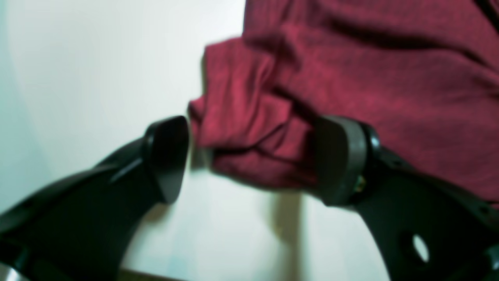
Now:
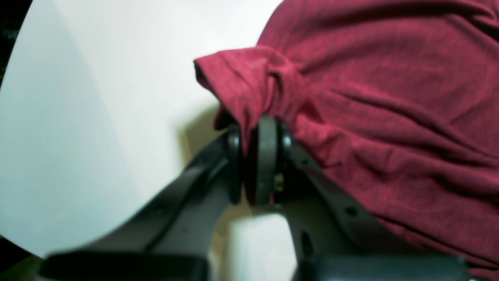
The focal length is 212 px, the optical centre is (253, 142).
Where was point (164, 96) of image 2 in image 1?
[71, 14]
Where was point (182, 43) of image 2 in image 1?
out of view
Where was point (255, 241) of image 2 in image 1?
[191, 196]
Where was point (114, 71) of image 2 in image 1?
out of view
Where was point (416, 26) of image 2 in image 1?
out of view
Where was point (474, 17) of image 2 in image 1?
out of view
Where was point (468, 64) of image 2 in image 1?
out of view
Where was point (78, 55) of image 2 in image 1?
out of view
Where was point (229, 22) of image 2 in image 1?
out of view
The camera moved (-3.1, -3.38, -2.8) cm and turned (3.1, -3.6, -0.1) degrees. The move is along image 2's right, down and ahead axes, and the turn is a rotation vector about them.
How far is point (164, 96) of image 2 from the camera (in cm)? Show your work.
Same point in image 1: (71, 14)
Lens distortion: small
With the camera's turn undone = (71, 14) rotated by (-3.1, 3.6, 0.1) degrees = (98, 35)
Shift in x = 98 − 164 = -66 px
Pixels from centre = 98 − 253 = -155 px
Depth = (focal length × move right − pixels from centre × move ahead) / shift = (212 × (-3.1) − (-155) × (-2.8)) / (-66) = (-657.2 − 434) / (-66) = -1091.2 / (-66) = 16.5 cm
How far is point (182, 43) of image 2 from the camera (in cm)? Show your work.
Same point in image 1: out of view, so can't triangulate
Depth by eye ≈ 16.1 cm
